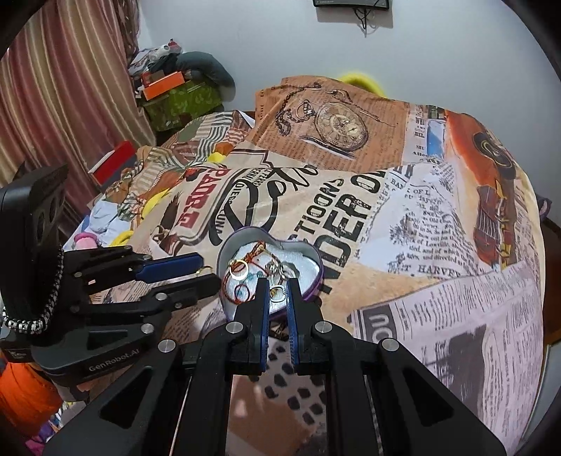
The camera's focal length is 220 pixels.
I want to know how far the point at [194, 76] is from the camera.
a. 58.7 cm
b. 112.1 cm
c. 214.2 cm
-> b
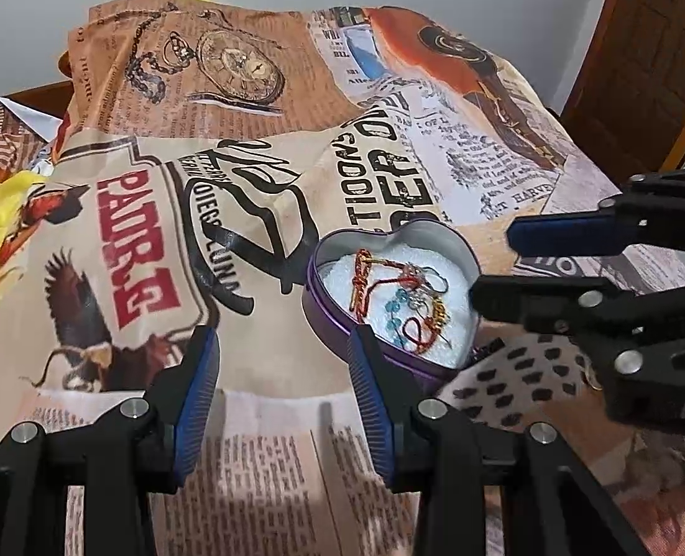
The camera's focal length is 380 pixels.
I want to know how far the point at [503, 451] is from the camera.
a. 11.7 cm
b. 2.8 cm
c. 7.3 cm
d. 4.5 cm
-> c
